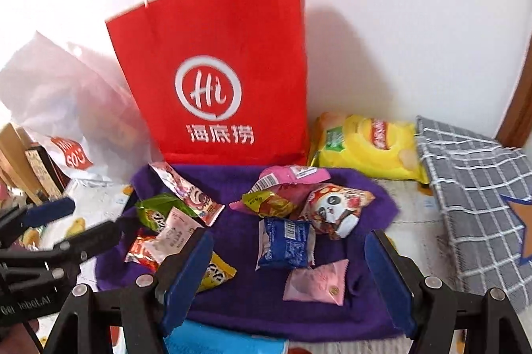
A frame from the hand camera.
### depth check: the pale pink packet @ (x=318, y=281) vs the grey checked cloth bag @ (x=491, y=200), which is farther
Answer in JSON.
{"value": "grey checked cloth bag"}

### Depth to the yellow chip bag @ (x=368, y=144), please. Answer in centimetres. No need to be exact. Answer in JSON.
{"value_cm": 35}

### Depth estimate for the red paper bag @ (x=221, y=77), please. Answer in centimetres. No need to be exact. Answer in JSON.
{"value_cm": 24}

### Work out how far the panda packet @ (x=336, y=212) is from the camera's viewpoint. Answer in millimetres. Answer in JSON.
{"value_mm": 262}

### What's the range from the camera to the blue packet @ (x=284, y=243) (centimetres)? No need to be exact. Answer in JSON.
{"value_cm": 24}

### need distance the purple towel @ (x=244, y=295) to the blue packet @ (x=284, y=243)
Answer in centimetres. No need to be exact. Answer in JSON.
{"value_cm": 8}

